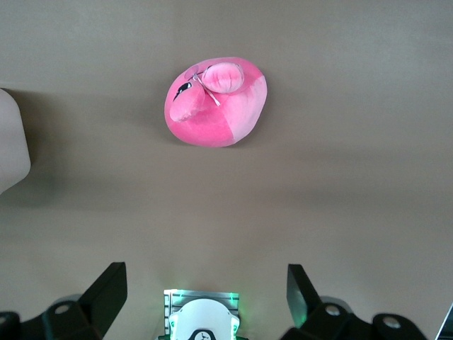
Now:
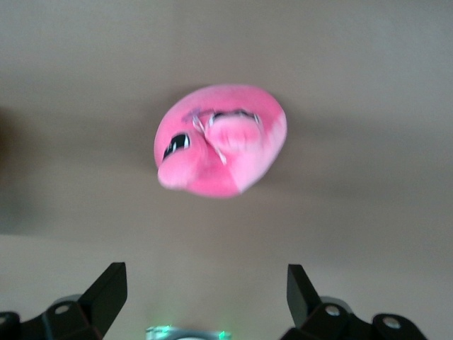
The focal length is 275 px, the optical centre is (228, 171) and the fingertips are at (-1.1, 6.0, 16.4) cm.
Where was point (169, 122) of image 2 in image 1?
[176, 84]
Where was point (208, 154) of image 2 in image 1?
[205, 99]
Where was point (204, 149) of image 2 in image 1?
[202, 90]
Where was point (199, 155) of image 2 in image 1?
[199, 92]
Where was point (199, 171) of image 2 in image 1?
[199, 106]
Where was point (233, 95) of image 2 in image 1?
[222, 60]
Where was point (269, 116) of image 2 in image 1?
[251, 76]
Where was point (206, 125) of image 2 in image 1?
[202, 76]
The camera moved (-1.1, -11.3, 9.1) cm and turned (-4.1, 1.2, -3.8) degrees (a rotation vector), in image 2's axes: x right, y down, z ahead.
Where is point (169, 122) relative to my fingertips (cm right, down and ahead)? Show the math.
In image 1: (176, 84)
Lens distortion: small
Corrected for the turn = (176, 84) rotated by (4.1, -1.2, 3.8) degrees = (175, 58)
Shift in y = 58 − 122 = -64 px
Pixels from centre = 58 − 171 = -113 px
Depth = (focal length × move down − pixels from centre × move ahead) ÷ shift = (275 × (-11.3) − (-113) × 9.1) ÷ (-64) = (-3107.5 − (-1028.3)) ÷ (-64) = -2079.2 ÷ (-64) = 32.5 cm
Right of the camera = (x − centre x) × depth ÷ focal length = (169 − 228) × 32.5 ÷ 275 = -7.0 cm
Down from the camera = (y − centre y) × depth ÷ focal length = (122 − 171) × 32.5 ÷ 275 = -5.8 cm
From the fingertips = (right, down, depth) − fingertips = (-7.0, -5.8, 32.5) − (-1.1, 6.0, 16.4) = (-5.9, -11.8, 16.1) cm
If I closed now, would that point be between the fingertips? no
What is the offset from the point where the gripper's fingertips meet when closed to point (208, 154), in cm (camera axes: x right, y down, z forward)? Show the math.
In image 1: (205, 99)
Lens distortion: small
Corrected for the turn = (205, 99) rotated by (4.1, -1.2, 3.8) degrees = (204, 76)
Shift in y = 76 − 154 = -78 px
Pixels from centre = 76 − 171 = -95 px
Depth = (focal length × move down − pixels from centre × move ahead) ÷ shift = (275 × (-11.3) − (-95) × 9.1) ÷ (-78) = (-3107.5 − (-864.5)) ÷ (-78) = -2243 ÷ (-78) = 28.8 cm
Right of the camera = (x − centre x) × depth ÷ focal length = (208 − 228) × 28.8 ÷ 275 = -2.1 cm
Down from the camera = (y − centre y) × depth ÷ focal length = (154 − 171) × 28.8 ÷ 275 = -1.8 cm
From the fingertips = (right, down, depth) − fingertips = (-2.1, -1.8, 28.8) − (-1.1, 6.0, 16.4) = (-1.0, -7.8, 12.4) cm
If I closed now, would that point be between the fingertips? no
